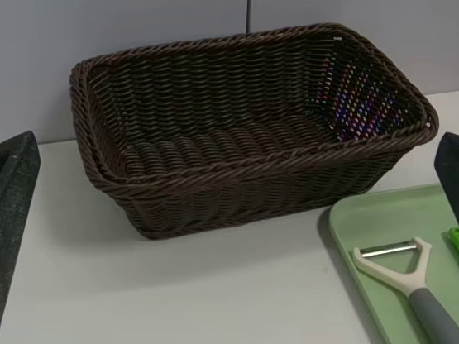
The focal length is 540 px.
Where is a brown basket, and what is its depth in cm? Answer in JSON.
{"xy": [240, 126], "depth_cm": 59.0}
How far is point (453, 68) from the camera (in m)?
0.631
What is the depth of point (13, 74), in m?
0.544
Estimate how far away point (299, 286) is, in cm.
43.7
